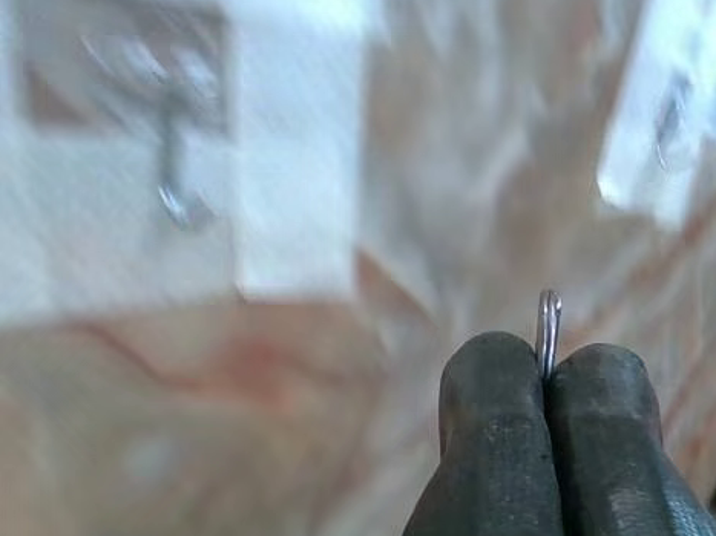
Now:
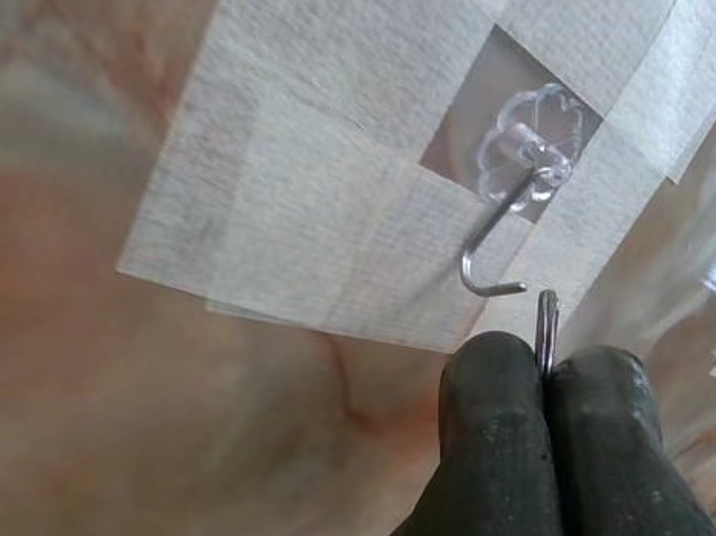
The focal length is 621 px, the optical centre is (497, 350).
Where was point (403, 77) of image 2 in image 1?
out of view
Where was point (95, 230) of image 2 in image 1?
out of view
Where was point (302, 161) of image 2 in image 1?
out of view
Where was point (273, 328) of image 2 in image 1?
[5, 333]
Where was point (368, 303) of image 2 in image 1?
[97, 278]
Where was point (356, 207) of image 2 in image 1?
[2, 195]
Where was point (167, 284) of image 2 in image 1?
out of view
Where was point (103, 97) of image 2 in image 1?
out of view
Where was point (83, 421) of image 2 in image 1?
out of view
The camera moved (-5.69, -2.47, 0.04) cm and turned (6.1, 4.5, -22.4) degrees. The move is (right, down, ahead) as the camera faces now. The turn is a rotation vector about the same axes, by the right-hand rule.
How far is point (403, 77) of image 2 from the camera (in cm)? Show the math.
Match in image 1: out of view, so can't triangulate
Depth by eye ~ 9.6 cm
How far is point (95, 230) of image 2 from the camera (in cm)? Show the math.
Match in image 1: out of view, so can't triangulate
Depth by eye ~ 8.4 cm
